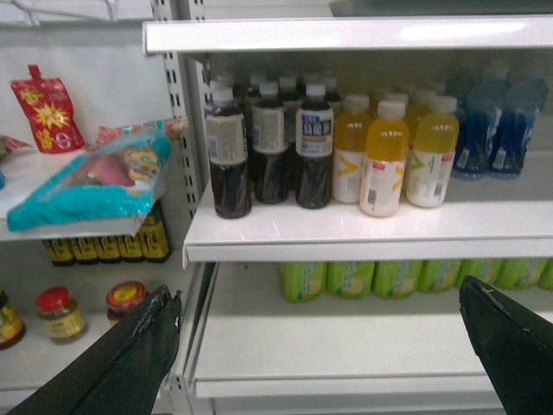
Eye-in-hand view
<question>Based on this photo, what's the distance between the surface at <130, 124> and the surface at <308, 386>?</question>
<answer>~67 cm</answer>
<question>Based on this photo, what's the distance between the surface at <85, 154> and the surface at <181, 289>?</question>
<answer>~36 cm</answer>
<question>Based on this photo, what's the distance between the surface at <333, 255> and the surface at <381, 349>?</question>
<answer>~26 cm</answer>
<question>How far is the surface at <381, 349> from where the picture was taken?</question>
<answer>~67 cm</answer>
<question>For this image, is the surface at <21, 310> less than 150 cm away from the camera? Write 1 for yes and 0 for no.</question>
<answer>1</answer>
